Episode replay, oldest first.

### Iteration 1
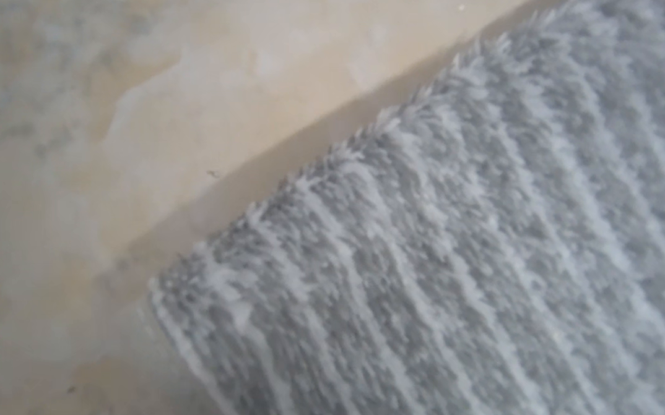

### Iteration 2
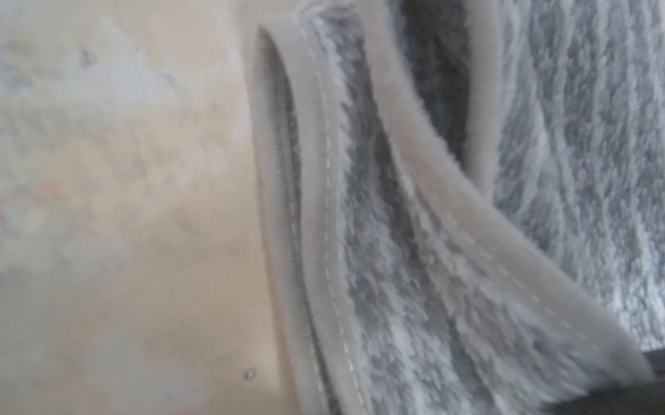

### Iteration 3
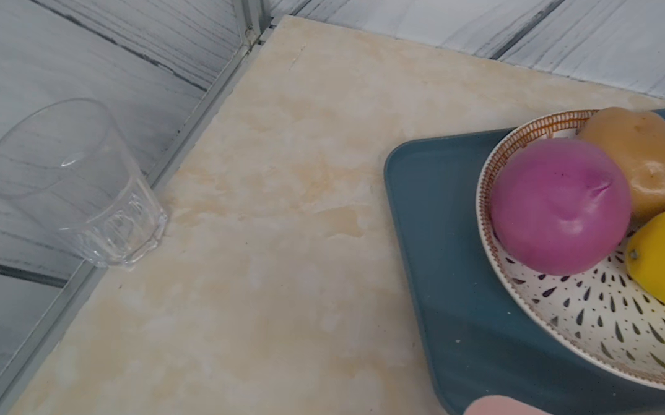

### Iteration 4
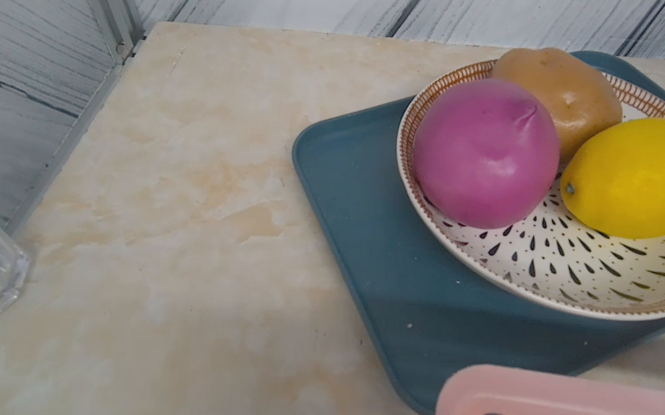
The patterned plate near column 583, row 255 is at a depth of 25.5cm.
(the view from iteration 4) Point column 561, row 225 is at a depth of 26.7cm.
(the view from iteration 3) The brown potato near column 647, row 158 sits 27.8cm from the camera.
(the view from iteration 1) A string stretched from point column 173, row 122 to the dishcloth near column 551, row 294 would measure 9.5cm.
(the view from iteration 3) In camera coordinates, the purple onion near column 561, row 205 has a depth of 25.1cm.
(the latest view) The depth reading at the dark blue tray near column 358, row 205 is 28.3cm.
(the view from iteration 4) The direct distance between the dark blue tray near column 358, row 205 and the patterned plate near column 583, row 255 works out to 13.8cm.
